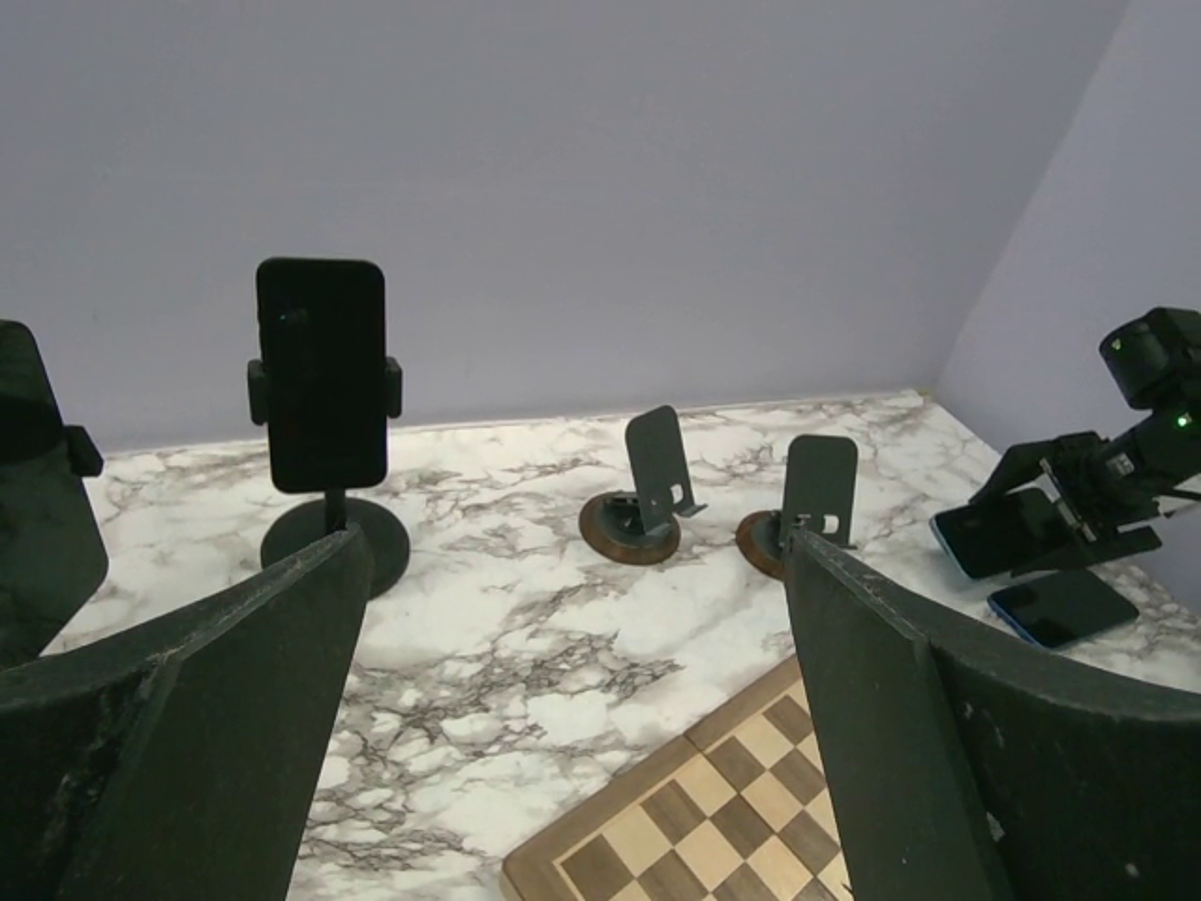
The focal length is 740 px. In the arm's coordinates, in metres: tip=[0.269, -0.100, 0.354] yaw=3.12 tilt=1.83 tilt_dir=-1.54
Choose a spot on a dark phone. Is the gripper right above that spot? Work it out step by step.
Dark phone: at (319, 305)
Where the gripper would land: below the image
Offset right in the image ≈ -0.145 m
Offset up in the image ≈ 0.287 m
Image right, in the arm's axes = (cos(yaw), sin(yaw)) = (cos(3.12), sin(3.12)) = (-1.000, 0.022)
Image up, in the arm's axes = (-sin(yaw), cos(yaw)) = (-0.022, -1.000)
Move = offset right * image right + offset up * image up = -0.145 * (-1.000, 0.022) + 0.287 * (-0.022, -1.000) = (0.139, -0.290) m
Goal = tip + move = (0.269, -0.100) + (0.139, -0.290) = (0.408, -0.390) m
Distance to move = sqrt(0.139^2 + (-0.290)^2) = 0.322 m
Lined up (within 0.02 m)? 0.322 >= 0.02, so no
